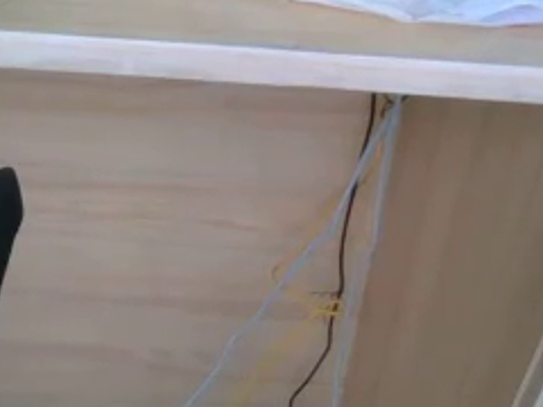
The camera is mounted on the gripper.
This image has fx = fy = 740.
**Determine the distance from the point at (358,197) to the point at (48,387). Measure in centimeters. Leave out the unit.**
61.2

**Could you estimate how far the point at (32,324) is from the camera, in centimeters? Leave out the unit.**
108.8

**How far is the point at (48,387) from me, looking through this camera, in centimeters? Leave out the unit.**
117.4

